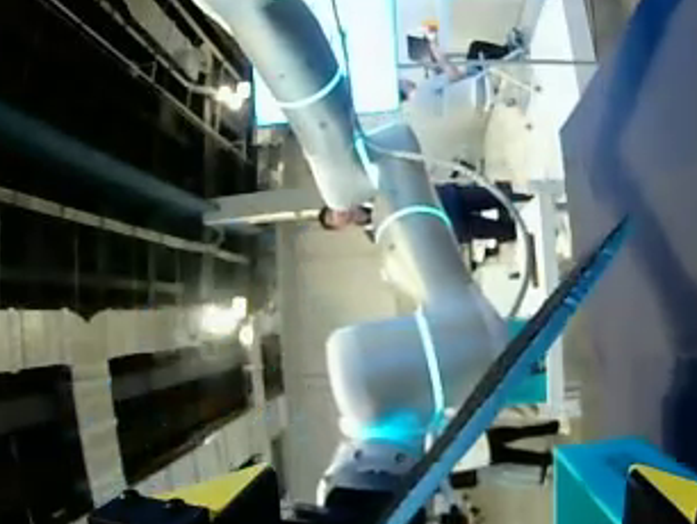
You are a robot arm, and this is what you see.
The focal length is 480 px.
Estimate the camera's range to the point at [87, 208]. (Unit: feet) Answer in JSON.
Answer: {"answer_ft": 14.5}
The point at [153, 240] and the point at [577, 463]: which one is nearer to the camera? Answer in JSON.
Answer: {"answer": "point at [577, 463]"}
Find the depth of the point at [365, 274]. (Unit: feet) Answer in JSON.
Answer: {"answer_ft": 23.9}
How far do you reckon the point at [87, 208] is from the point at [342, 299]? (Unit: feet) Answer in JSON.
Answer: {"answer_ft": 13.4}
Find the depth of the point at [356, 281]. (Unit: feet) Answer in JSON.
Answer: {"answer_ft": 24.0}
